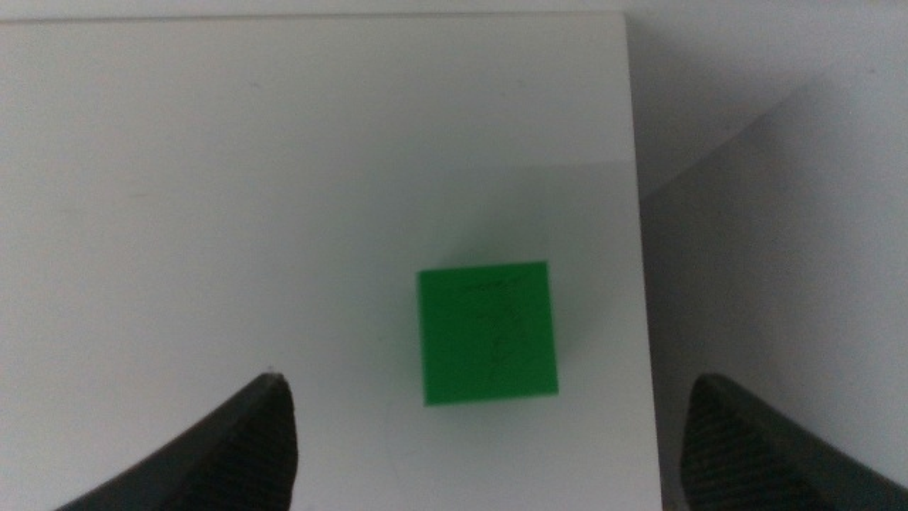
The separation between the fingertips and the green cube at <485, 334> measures 0.12 m.
